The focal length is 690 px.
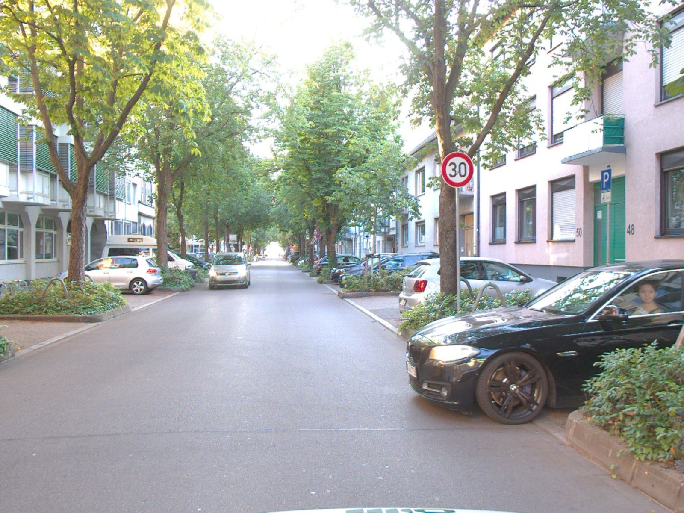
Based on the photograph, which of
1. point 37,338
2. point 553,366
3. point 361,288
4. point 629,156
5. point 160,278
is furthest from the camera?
point 160,278

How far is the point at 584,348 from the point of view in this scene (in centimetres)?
644

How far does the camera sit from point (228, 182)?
41877mm

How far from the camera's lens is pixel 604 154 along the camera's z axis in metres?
18.2

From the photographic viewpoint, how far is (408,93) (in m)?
13.7

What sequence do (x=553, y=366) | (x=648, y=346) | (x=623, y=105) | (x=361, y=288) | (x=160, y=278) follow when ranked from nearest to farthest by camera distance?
(x=648, y=346) → (x=553, y=366) → (x=623, y=105) → (x=361, y=288) → (x=160, y=278)

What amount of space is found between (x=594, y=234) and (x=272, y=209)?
59997 millimetres

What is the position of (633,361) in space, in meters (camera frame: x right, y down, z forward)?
(2.29, 0.79, 5.35)

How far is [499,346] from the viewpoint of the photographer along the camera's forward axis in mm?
6430

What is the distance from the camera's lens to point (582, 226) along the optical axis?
20.4m

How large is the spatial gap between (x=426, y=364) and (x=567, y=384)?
4.48 ft

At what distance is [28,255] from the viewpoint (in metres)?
31.1

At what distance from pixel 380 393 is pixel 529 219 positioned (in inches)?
783

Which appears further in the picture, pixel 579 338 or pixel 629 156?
pixel 629 156

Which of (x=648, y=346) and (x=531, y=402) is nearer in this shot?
(x=648, y=346)

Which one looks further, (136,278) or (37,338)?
(136,278)

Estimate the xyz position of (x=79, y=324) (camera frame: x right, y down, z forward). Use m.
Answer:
(-5.99, 1.48, 15.96)

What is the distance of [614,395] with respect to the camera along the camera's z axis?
5302mm

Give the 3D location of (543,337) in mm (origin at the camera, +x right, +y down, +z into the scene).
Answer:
(1908, 733, 6499)

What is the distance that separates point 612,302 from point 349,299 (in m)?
17.6

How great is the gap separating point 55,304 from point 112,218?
26557 millimetres

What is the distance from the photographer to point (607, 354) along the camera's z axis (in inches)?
229

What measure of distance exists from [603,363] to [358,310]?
14539mm
